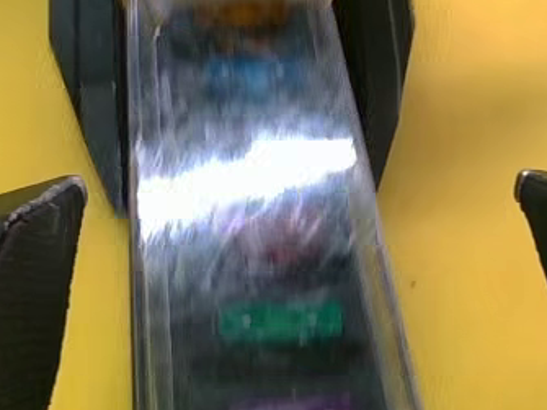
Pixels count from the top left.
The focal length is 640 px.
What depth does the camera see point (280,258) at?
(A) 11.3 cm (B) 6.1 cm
A
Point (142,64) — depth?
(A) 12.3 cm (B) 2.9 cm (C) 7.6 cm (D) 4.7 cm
A
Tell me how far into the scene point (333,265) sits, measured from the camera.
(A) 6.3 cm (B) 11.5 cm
B
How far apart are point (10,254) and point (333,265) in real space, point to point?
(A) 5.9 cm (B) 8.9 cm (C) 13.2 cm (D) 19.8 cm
A
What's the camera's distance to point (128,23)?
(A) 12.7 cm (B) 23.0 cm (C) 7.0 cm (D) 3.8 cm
A
